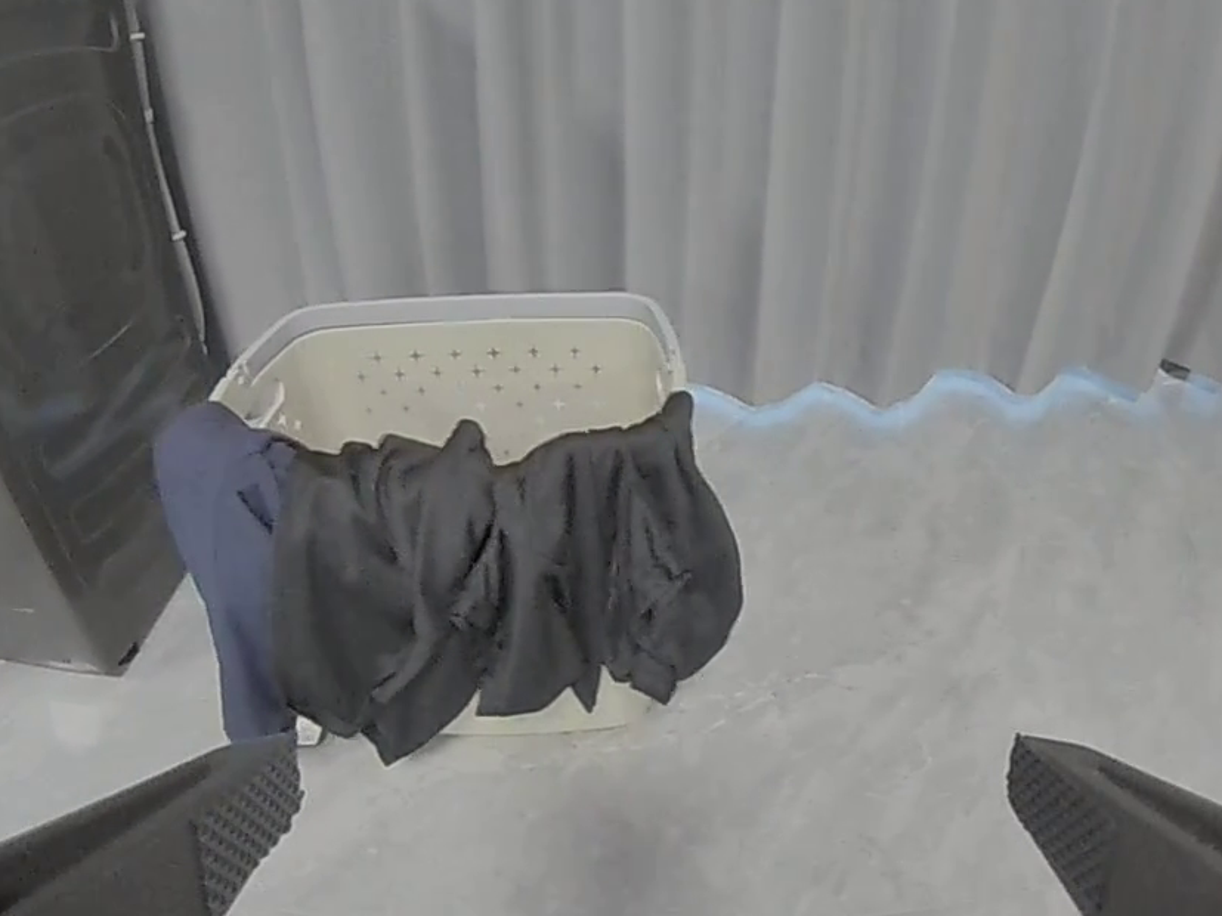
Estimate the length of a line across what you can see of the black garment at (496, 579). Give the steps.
Physical size ~ 33.5 cm
Endpoints: (275, 620), (733, 536)
Size in the image = sqrt((733 - 275)**2 + (620 - 536)**2) = 466 px
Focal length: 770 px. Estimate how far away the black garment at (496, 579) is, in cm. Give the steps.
Distance = focal length * physical size / size in the image = 770 * 33.5 / 466 = 55.4 cm
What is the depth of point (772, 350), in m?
1.126
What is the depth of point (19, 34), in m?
0.574
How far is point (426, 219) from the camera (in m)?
1.095
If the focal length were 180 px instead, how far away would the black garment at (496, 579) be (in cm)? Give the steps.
Distance = focal length * physical size / size in the image = 180 * 33.5 / 466 = 12.9 cm
